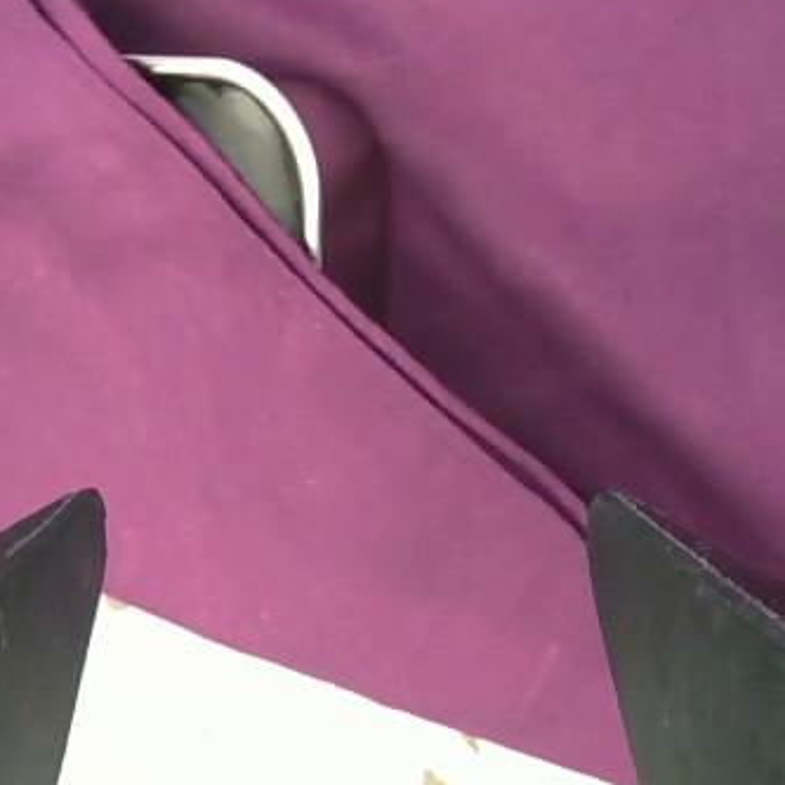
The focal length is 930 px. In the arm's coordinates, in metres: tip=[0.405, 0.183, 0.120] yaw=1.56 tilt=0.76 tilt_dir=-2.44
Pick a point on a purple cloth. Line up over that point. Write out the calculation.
Purple cloth: at (698, 119)
Spot straight below the gripper: (573, 359)
Gap right in the picture ≈ 0.024 m
Gap up in the picture ≈ 0.059 m
Picture right, in the arm's axes = (cos(yaw), sin(yaw)) = (cos(1.56), sin(1.56)) = (0.011, 1.000)
Picture up, in the arm's axes = (-sin(yaw), cos(yaw)) = (-1.000, 0.011)
Move = gap right · picture right + gap up · picture up = 0.024 · (0.011, 1.000) + 0.059 · (-1.000, 0.011) = (-0.059, 0.025) m
New position = tip + move = (0.405, 0.183) + (-0.059, 0.025) = (0.346, 0.208) m
Distance to move = √((-0.059)² + 0.025²) = 0.064 m
Lined up before moving (within 0.02 m)? 0.064 ≥ 0.02, so no
